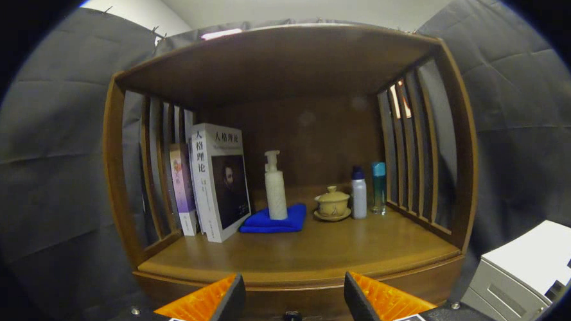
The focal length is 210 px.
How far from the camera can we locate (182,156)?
424 mm

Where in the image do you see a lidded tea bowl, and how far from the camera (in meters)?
(331, 203), 0.443 meters

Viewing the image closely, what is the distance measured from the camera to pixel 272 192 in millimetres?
477

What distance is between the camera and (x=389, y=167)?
1.726 feet

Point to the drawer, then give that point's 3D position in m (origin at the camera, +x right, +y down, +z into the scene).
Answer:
[295,304], at (0.012, 0.211, 0.209)

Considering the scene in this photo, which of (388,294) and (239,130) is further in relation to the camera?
(239,130)

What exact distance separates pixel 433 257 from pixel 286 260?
0.225 metres

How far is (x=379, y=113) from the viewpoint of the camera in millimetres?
558

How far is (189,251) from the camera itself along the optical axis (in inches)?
12.82

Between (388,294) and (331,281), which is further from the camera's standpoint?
(331,281)

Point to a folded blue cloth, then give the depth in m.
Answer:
[271,226], 0.420 m

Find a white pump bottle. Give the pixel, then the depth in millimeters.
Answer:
[275, 188], 477 millimeters

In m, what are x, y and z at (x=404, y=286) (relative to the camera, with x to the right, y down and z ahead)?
(0.162, 0.187, 0.200)

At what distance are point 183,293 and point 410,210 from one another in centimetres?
48.1

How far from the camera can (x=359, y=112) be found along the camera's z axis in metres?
0.572

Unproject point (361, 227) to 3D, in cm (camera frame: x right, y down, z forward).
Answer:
(15.6, 15.3, 38.7)

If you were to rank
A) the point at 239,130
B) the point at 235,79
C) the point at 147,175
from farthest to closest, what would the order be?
1. the point at 239,130
2. the point at 235,79
3. the point at 147,175

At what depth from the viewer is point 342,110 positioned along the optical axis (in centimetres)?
57.8

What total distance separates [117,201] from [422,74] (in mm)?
591

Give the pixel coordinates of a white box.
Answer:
(523, 275)

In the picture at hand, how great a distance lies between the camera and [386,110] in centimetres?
51.5

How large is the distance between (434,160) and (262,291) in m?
0.356
